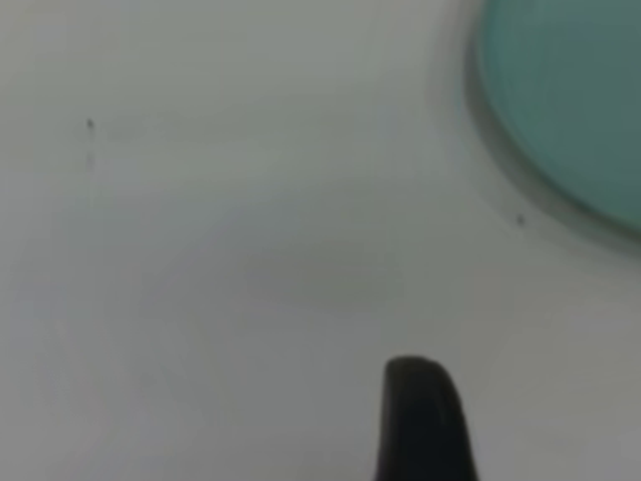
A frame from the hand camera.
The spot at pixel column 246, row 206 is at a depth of 48 cm.
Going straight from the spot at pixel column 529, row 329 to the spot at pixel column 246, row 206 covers 14 cm.
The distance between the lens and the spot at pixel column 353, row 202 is 48 cm.
